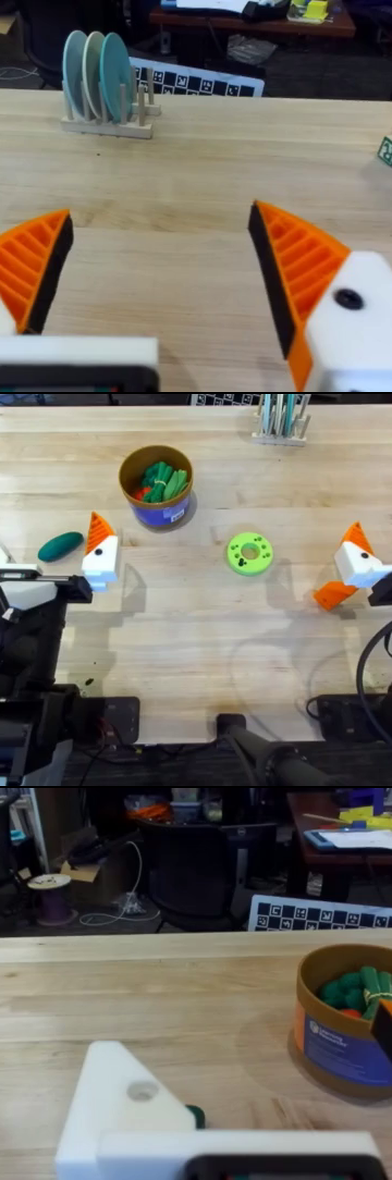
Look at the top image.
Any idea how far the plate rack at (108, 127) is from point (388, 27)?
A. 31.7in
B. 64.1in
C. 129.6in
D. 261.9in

C. 129.6in

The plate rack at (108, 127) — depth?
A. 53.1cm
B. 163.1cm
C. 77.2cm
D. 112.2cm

A. 53.1cm

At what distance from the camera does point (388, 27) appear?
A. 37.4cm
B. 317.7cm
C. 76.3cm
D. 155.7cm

B. 317.7cm

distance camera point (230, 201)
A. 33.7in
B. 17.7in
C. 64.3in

B. 17.7in

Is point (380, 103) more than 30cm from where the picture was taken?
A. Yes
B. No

A. Yes

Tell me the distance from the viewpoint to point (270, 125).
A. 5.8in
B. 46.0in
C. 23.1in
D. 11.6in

C. 23.1in

